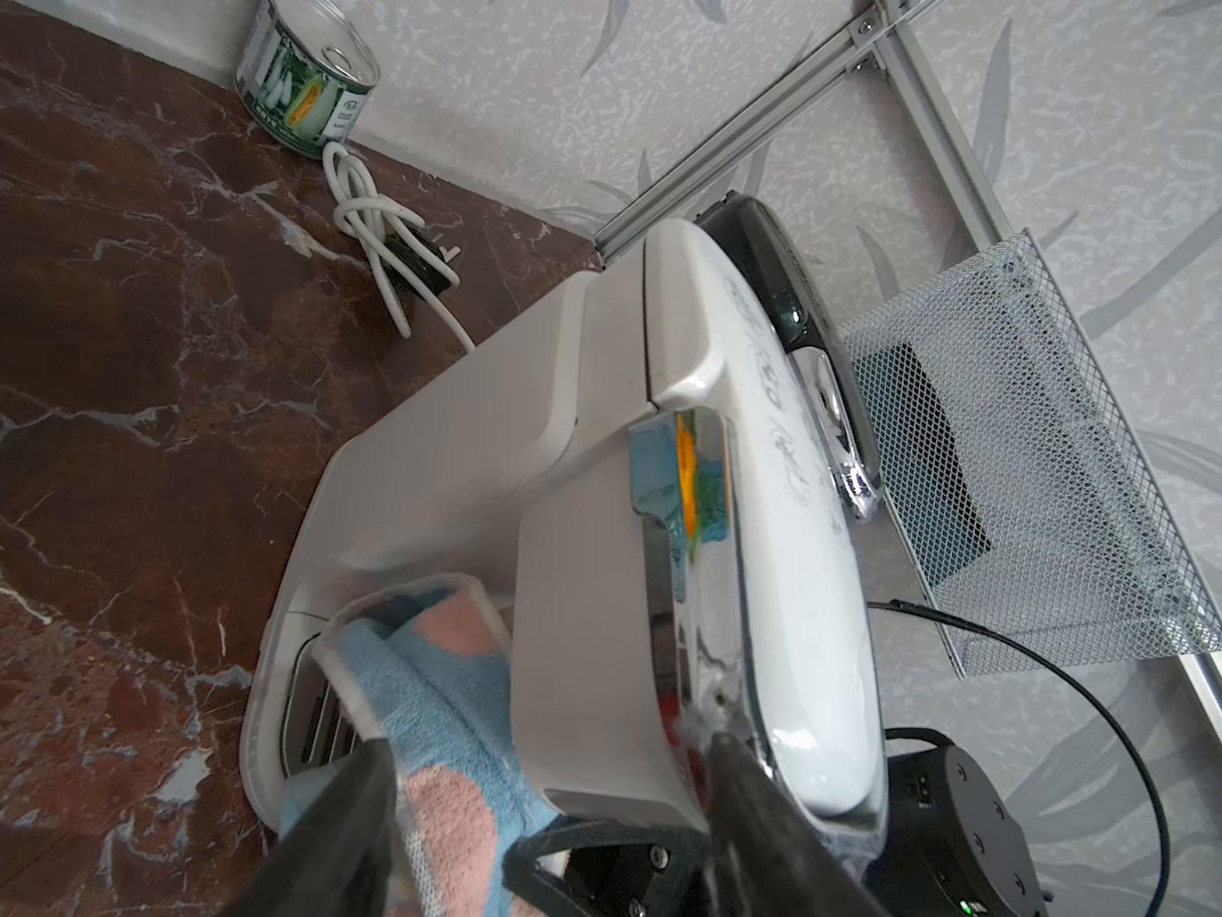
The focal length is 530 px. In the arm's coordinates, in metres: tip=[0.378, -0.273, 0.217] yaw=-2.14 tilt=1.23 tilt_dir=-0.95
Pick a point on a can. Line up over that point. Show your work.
Can: at (307, 69)
Where the gripper would land: (188, 810)
Error right in the picture ≈ -0.081 m, after correcting for the viewing angle (in raw pixels, the point is right of the landing spot)
Error up in the picture ≈ 0.368 m
Picture right, in the arm's axes = (cos(yaw), sin(yaw)) = (cos(-2.14), sin(-2.14)) = (-0.539, -0.842)
Picture up, in the arm's axes = (-sin(yaw), cos(yaw)) = (0.842, -0.539)
Move = error right · picture right + error up · picture up = -0.081 · (-0.539, -0.842) + 0.368 · (0.842, -0.539) = (0.354, -0.130) m
Target = tip + move = (0.378, -0.273) + (0.354, -0.130) = (0.732, -0.403) m
Length of the move = √(0.354² + (-0.130)²) = 0.377 m
Lined up already (within 0.02 m)? 0.377 ≥ 0.02, so no
